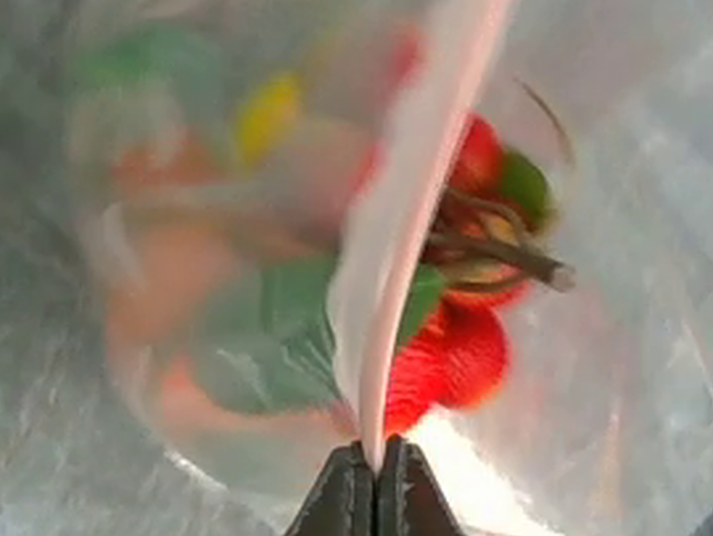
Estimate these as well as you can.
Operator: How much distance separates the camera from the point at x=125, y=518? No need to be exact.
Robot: 43 cm
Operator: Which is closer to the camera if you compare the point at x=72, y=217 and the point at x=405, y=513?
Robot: the point at x=405, y=513
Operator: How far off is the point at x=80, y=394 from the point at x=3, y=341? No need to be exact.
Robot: 4 cm
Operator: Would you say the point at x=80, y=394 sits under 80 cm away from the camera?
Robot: yep
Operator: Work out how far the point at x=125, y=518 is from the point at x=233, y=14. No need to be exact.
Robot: 22 cm
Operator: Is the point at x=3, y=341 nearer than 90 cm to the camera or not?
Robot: yep
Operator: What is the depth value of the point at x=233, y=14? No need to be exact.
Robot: 45 cm
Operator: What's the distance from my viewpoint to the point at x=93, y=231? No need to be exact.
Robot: 44 cm
